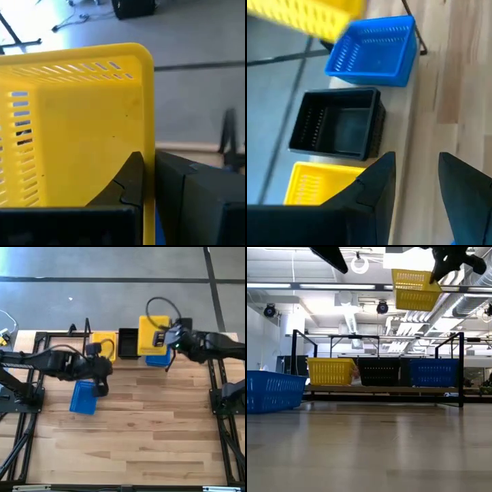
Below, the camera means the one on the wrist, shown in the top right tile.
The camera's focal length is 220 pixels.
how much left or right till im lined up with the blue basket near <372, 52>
7.2 centimeters to the left
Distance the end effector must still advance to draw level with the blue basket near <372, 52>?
39.0 centimeters
